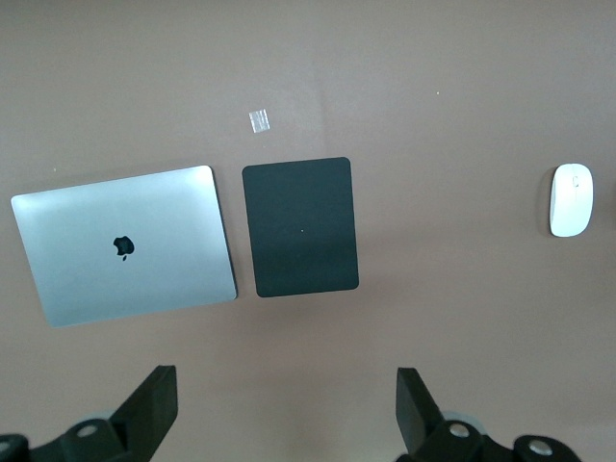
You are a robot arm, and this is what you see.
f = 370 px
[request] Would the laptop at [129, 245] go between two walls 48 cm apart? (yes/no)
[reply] yes
